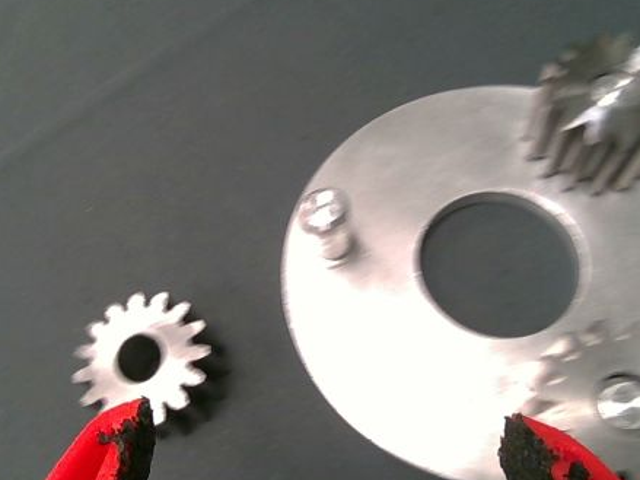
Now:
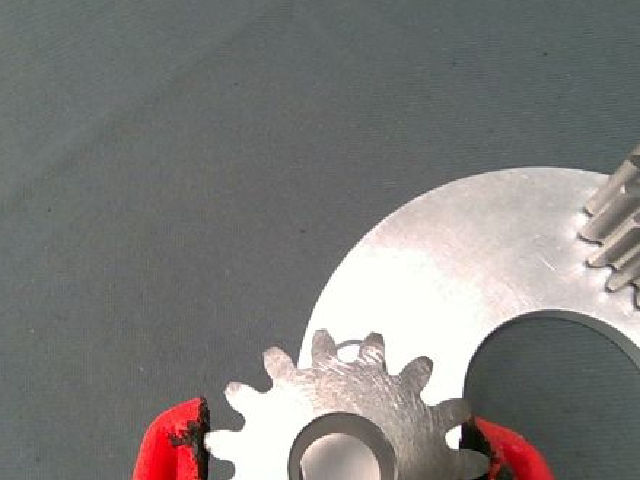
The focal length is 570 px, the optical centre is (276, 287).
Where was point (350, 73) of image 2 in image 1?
[350, 22]
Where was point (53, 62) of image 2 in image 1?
[119, 16]
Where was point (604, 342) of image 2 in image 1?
[539, 221]
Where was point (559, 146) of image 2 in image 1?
[515, 75]
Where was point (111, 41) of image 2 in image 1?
[164, 1]
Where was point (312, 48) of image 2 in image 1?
[321, 4]
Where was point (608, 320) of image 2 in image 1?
[540, 200]
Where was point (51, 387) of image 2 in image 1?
[103, 249]
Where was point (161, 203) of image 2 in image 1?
[195, 118]
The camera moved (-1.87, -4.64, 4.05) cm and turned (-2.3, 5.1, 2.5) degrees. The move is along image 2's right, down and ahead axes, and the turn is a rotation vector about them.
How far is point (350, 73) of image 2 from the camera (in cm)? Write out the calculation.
Same point in image 1: (350, 22)
Lens distortion: small
With the camera's turn undone = (350, 22) rotated by (2.3, -5.1, -2.5) degrees = (288, -6)
Shift in y = -6 − 73 = -79 px
Pixels from centre = -6 − 287 = -293 px
Depth = (focal length × move down − pixels from centre × move ahead) / shift = (570 × (-4.64) − (-293) × 4.05) / (-79) = (-2644.8 − (-1186.65)) / (-79) = -1458.15 / (-79) = 18.5 cm
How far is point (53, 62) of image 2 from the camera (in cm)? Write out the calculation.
Same point in image 1: (119, 16)
Lens distortion: small
With the camera's turn undone = (119, 16) rotated by (2.3, -5.1, -2.5) degrees = (46, -13)
Shift in y = -13 − 62 = -75 px
Pixels from centre = -13 − 287 = -300 px
Depth = (focal length × move down − pixels from centre × move ahead) / shift = (570 × (-4.64) − (-300) × 4.05) / (-75) = (-2644.8 − (-1215)) / (-75) = -1429.8 / (-75) = 19.1 cm
